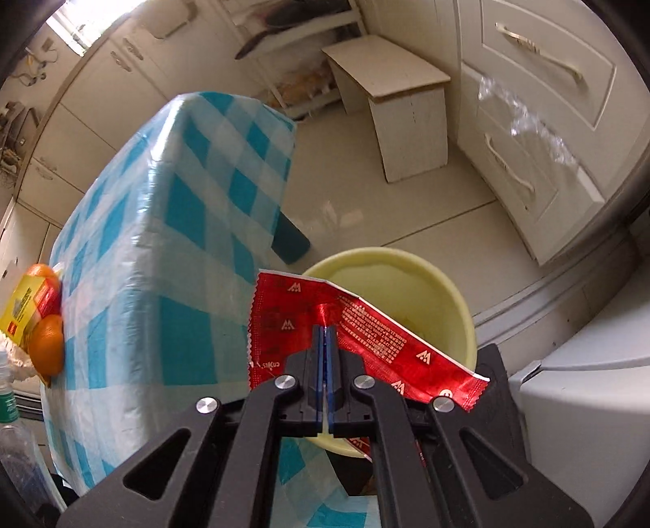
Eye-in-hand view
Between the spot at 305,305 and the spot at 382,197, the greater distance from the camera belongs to the spot at 382,197.
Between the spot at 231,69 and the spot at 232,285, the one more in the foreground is the spot at 232,285.
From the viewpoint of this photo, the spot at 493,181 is 0.385 meters away.
